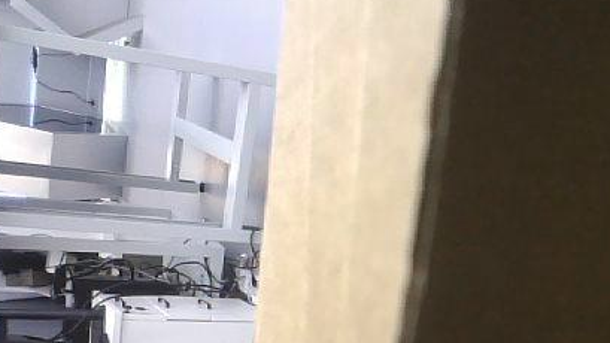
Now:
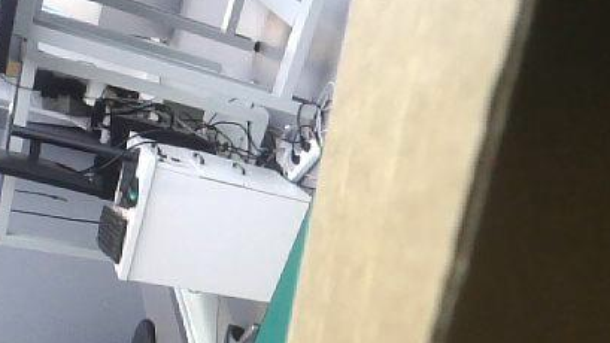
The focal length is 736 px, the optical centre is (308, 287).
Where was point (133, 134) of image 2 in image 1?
[96, 293]
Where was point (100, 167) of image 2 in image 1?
[69, 331]
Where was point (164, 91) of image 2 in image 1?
[121, 246]
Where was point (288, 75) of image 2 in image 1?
[234, 207]
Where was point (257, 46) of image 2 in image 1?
[202, 187]
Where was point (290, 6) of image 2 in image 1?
[224, 146]
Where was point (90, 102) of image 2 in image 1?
[51, 270]
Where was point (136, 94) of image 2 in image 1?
[95, 254]
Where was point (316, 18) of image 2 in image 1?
[250, 151]
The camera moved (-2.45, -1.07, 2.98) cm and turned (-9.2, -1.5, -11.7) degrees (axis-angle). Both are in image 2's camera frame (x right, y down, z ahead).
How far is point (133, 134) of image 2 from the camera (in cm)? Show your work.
In image 1: (96, 293)
Lens distortion: small
Without the rotation = (96, 293) rotated by (9.2, 1.5, 11.7) degrees = (129, 133)
Parallax in x = 129 - 133 = -4 px, too small to triangulate
Depth ~ 277.8 cm
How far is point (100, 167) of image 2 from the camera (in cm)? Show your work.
In image 1: (69, 331)
Lens distortion: small
Without the rotation = (69, 331) rotated by (9.2, 1.5, 11.7) degrees = (96, 166)
Parallax in x = 96 - 100 = -4 px, too small to triangulate
Depth ~ 272.2 cm
